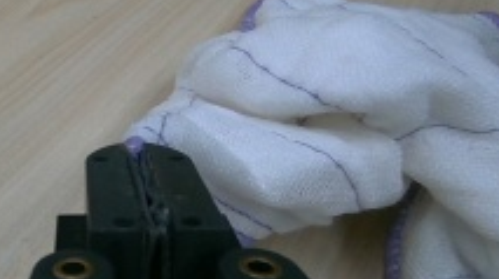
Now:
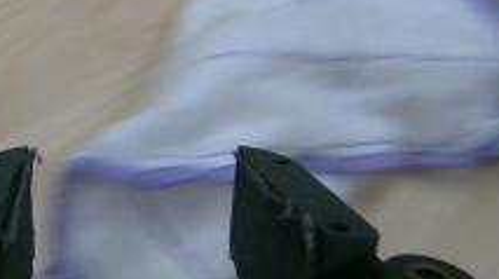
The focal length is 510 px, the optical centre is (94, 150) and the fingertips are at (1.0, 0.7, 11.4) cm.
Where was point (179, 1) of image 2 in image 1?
[9, 58]
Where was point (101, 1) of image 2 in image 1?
out of view
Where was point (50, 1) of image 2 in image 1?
out of view
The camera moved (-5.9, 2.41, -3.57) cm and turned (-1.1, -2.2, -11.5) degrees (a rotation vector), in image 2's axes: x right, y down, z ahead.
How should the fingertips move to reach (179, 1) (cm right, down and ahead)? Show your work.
In image 1: (9, 58)
Lens distortion: small
With the camera's turn undone = (9, 58) rotated by (1.1, 2.2, 11.5) degrees = (50, 35)
Disparity in x = 50 - 179 = -129 px
Pixels from centre = 50 - 94 = -44 px
Depth = (focal length * move right - pixels from centre * move ahead) / disparity = (510 * (-5.9) - (-44) * (-3.57)) / (-129) = (-3009 - 157.08) / (-129) = -3166.08 / (-129) = 24.5 cm
Right of the camera = (x - centre x) * depth / focal length = (179 - 94) * 24.5 / 510 = 4.1 cm
Down from the camera = (y - centre y) * depth / focal length = (1 - 150) * 24.5 / 510 = -7.2 cm
From the fingertips = (right, down, depth) - fingertips = (4.1, -7.2, 24.5) - (1.0, 0.7, 11.4) = (3.1, -7.9, 13.1) cm
Is that point where the fingertips would close? no
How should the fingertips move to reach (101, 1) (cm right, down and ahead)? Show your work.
In image 1: out of view, so can't triangulate
Depth by eye: about 23.3 cm
Right of the camera = (x - centre x) * depth / focal length = (101 - 94) * 23.3 / 510 = 0.3 cm
Down from the camera = (y - centre y) * depth / focal length = (1 - 150) * 23.3 / 510 = -6.8 cm
From the fingertips = (right, down, depth) - fingertips = (0.3, -6.8, 23.3) - (1.0, 0.7, 11.4) = (-0.7, -7.5, 11.9) cm
Is that point where the fingertips would close? no
